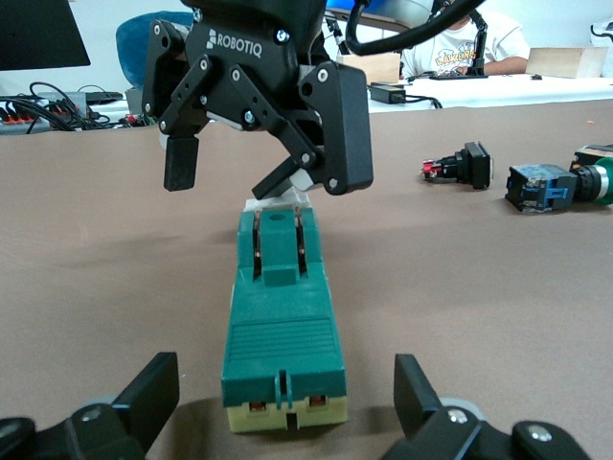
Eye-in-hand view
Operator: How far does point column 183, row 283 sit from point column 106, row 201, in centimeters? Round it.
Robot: 18 centimeters
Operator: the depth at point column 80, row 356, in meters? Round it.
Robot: 0.17 meters
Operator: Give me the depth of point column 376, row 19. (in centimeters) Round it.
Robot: 20 centimeters
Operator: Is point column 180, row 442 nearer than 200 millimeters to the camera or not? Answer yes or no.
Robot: Yes
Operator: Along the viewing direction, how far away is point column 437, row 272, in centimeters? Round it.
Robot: 23 centimeters
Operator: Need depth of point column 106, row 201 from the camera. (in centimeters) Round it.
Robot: 35 centimeters
